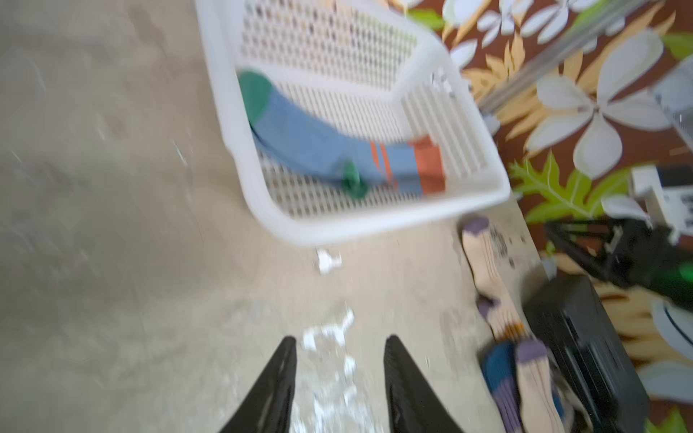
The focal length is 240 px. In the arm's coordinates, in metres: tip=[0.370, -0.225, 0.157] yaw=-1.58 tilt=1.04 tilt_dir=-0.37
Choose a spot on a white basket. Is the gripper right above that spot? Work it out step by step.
White basket: at (350, 60)
Where the gripper would land: (255, 348)
Gap right in the image: about 0.065 m
Gap up in the image: about 0.338 m
Image right, in the arm's axes = (cos(yaw), sin(yaw)) = (cos(-1.58), sin(-1.58)) = (-0.009, -1.000)
Image up, in the arm's axes = (-sin(yaw), cos(yaw)) = (1.000, -0.009)
Move = gap right * image right + gap up * image up = 0.065 * (-0.009, -1.000) + 0.338 * (1.000, -0.009) = (0.337, -0.068) m
Target = tip + move = (0.370, -0.225) + (0.337, -0.068) = (0.707, -0.293) m
Length of the move = sqrt(0.337^2 + (-0.068)^2) = 0.344 m
Lined up (within 0.02 m)? 0.344 >= 0.02, so no
